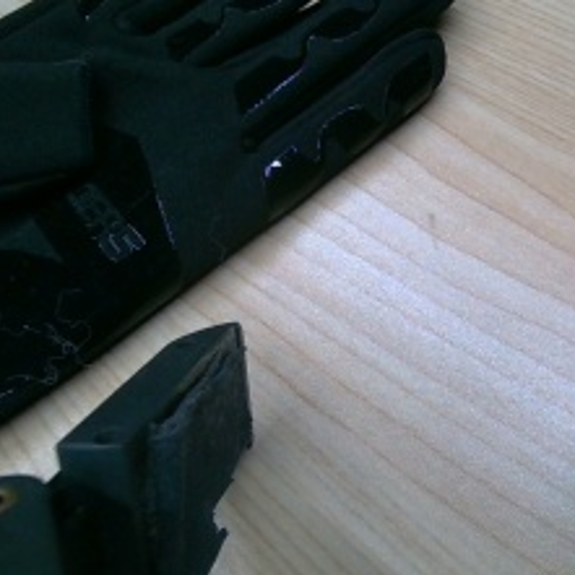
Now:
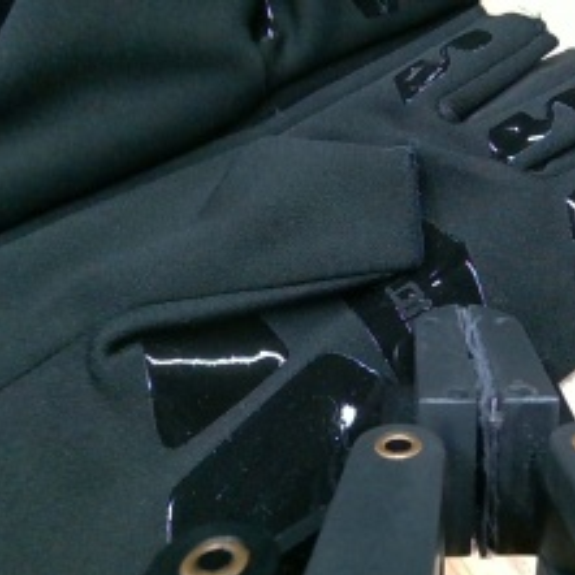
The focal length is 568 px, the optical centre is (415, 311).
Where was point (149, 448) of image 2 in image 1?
out of view
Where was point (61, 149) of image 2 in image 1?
out of view
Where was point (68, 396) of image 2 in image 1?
out of view
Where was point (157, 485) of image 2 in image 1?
out of view
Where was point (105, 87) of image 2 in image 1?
out of view
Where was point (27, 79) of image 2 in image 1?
out of view
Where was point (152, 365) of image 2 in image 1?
out of view
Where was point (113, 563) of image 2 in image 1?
out of view
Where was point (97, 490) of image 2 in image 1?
out of view
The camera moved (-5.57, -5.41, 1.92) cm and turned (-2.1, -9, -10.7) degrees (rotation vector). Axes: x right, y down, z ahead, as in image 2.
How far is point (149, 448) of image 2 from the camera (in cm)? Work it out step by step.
Same point in image 1: out of view, so can't triangulate
Depth by eye ≈ 10.3 cm
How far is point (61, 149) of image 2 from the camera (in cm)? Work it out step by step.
Same point in image 1: out of view, so can't triangulate
Depth by eye ≈ 15.0 cm
